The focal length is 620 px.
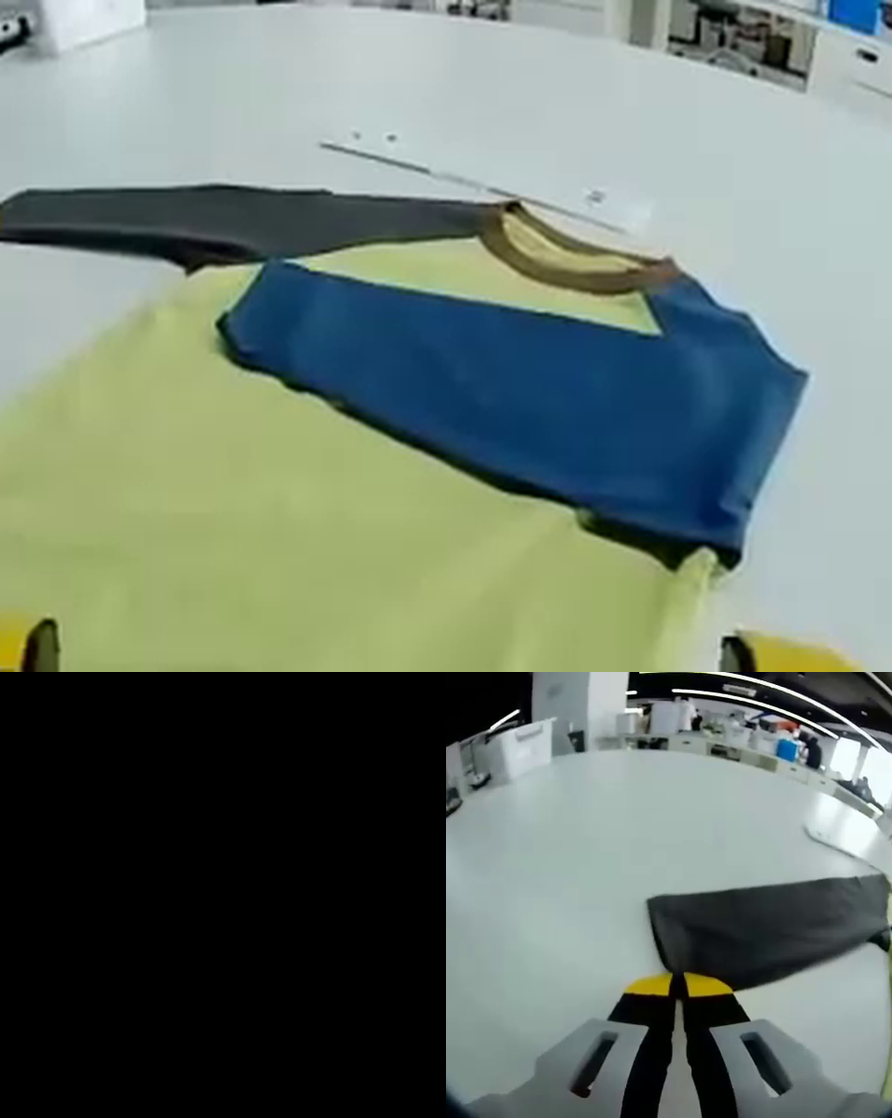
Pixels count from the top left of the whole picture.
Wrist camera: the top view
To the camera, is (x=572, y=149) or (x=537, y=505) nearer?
(x=537, y=505)

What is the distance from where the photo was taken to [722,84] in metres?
0.764

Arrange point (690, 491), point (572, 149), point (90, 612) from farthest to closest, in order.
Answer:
point (572, 149), point (690, 491), point (90, 612)

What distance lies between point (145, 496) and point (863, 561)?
33.0 centimetres

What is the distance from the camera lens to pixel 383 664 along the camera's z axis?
19.7 centimetres

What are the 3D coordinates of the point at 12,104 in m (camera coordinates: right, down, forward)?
(-0.699, -0.390, 0.786)

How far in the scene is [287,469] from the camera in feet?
0.864

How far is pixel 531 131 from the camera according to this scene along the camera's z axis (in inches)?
22.77

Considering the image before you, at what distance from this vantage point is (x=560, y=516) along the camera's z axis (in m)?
0.248

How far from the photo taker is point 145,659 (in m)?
0.189

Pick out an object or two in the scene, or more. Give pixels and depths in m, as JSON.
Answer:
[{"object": "yellow garment", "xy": [301, 620], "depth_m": 0.208}, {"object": "blue sleeve", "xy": [519, 401], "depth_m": 0.294}, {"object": "thin flat white template sheet", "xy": [490, 178], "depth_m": 0.492}, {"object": "white table", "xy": [887, 266], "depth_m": 0.419}, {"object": "brown collar", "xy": [578, 260], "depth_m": 0.392}]

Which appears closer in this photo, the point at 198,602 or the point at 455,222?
the point at 198,602

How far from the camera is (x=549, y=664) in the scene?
197mm

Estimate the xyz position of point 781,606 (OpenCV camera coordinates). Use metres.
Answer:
(0.142, 0.109, 0.213)

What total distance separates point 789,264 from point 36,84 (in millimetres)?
1154

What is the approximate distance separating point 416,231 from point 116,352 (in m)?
0.211

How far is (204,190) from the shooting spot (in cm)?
47.4

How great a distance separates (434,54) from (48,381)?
0.690 m
